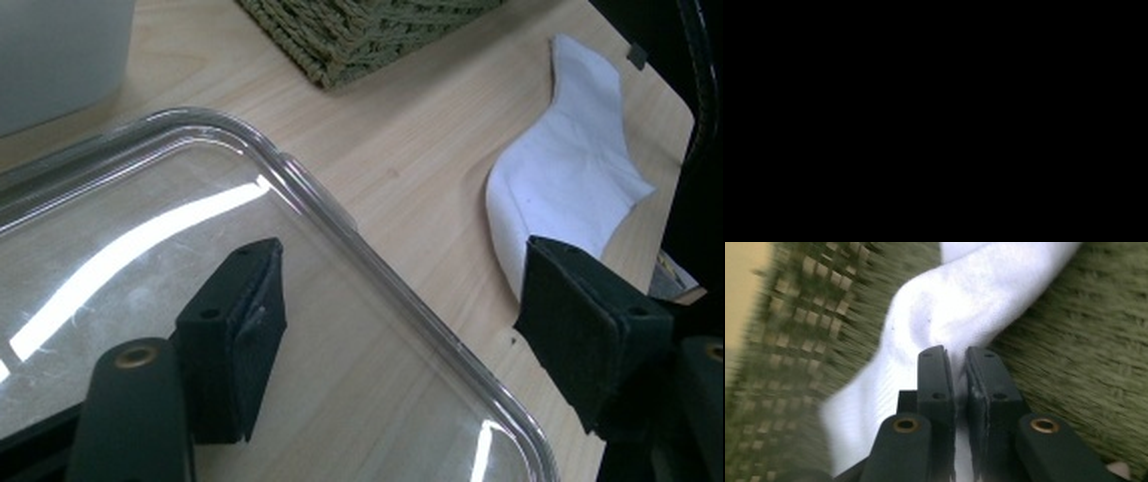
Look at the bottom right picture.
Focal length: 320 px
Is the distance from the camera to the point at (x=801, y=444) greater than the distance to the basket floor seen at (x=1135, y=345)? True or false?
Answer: true
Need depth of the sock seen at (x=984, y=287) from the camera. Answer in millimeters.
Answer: 127
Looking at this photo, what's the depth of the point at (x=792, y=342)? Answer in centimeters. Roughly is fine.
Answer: 18
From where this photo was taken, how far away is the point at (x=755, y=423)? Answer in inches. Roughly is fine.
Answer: 7
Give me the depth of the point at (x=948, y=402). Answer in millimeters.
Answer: 80
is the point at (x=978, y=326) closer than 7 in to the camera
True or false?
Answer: true
